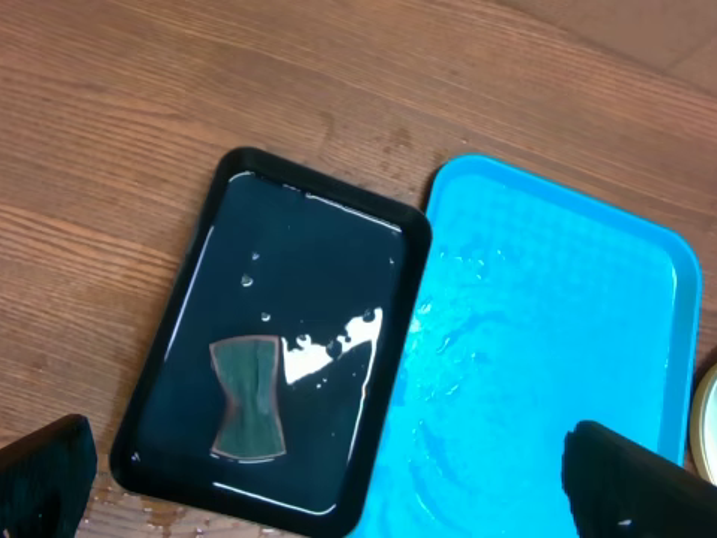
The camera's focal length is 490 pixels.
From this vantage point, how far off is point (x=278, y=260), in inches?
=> 16.2 inches
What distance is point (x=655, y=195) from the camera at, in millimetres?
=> 541 millimetres
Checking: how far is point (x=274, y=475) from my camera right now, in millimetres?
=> 377 millimetres
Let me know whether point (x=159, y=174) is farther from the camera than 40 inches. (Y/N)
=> N
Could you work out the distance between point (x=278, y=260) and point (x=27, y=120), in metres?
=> 0.237 metres
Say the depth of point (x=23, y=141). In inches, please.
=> 14.9 inches
